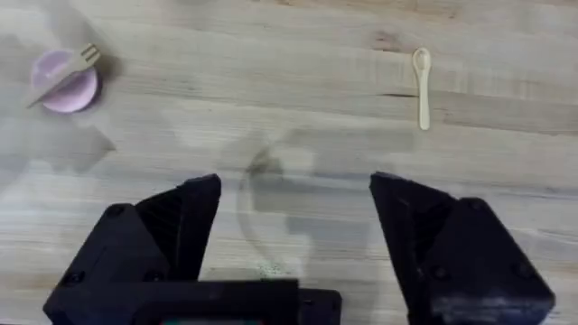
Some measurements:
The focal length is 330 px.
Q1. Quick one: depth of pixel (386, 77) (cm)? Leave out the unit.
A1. 45.1

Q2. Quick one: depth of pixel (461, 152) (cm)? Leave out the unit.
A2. 46.3

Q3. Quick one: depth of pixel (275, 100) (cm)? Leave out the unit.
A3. 44.1

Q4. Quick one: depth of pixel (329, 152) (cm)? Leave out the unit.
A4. 44.9

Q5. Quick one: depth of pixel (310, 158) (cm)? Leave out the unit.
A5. 44.8

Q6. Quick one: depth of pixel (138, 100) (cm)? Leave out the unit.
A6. 42.8

